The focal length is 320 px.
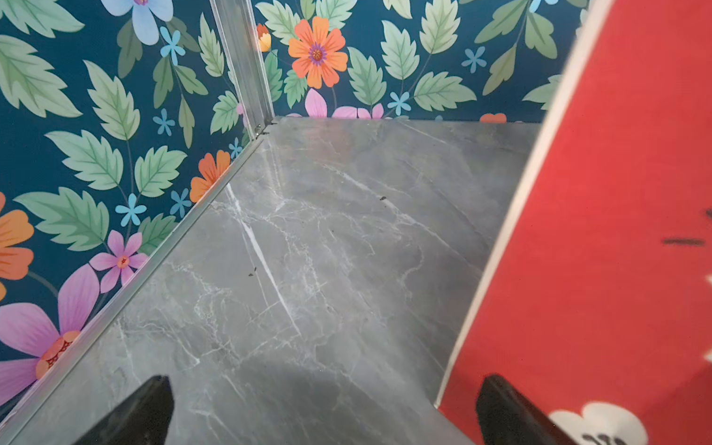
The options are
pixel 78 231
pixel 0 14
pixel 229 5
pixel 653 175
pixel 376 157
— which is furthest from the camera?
pixel 229 5

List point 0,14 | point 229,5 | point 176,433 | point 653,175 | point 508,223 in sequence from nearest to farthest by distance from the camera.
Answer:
point 653,175 → point 508,223 → point 176,433 → point 0,14 → point 229,5

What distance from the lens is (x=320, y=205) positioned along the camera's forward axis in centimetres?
31.1

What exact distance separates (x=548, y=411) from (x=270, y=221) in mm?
239

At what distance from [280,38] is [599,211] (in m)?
0.462

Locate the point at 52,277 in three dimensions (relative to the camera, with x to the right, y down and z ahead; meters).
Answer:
(-0.263, 0.044, 0.249)

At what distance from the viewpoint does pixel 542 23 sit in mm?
366

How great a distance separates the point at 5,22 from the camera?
0.662 feet

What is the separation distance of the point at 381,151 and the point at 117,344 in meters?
0.302

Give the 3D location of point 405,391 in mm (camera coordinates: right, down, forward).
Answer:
(27, 91, 186)

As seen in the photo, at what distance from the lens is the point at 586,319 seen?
0.095 m

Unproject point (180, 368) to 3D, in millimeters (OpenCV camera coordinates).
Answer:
(-116, 90, 200)

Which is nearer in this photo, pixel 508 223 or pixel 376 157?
pixel 508 223

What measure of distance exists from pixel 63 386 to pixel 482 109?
1.628 feet

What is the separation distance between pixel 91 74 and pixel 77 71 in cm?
1.2

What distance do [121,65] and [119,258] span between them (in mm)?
183

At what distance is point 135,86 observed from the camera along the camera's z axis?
0.304 m

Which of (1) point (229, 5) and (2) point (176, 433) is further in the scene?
(1) point (229, 5)

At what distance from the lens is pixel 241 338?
21.3 centimetres

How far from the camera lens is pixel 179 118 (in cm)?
36.6

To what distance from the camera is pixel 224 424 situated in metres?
0.176

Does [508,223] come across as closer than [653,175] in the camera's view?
No

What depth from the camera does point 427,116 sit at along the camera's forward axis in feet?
1.491
